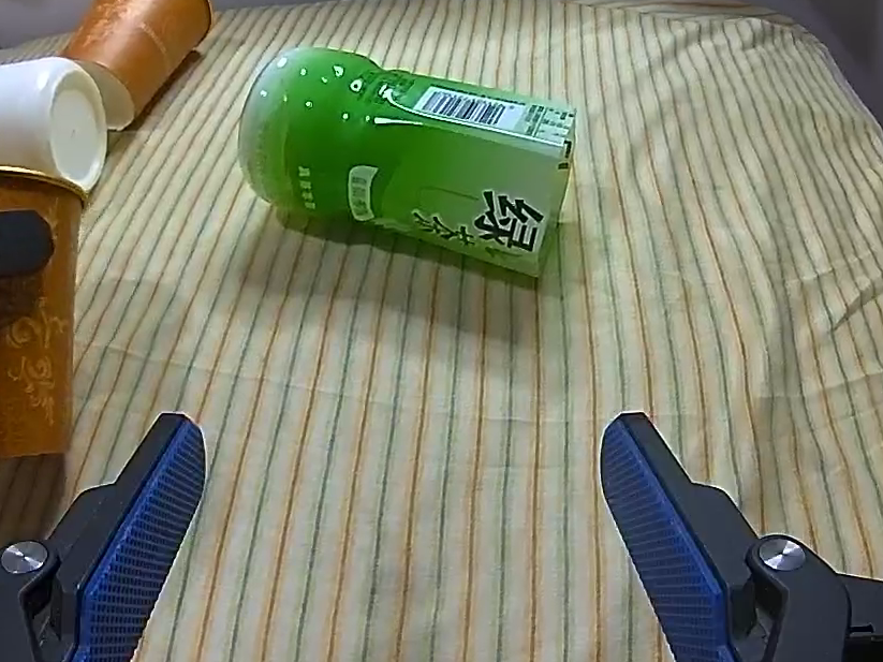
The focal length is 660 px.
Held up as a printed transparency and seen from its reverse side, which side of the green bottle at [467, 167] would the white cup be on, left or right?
right

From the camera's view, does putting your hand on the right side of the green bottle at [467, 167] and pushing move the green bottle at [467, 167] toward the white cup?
yes

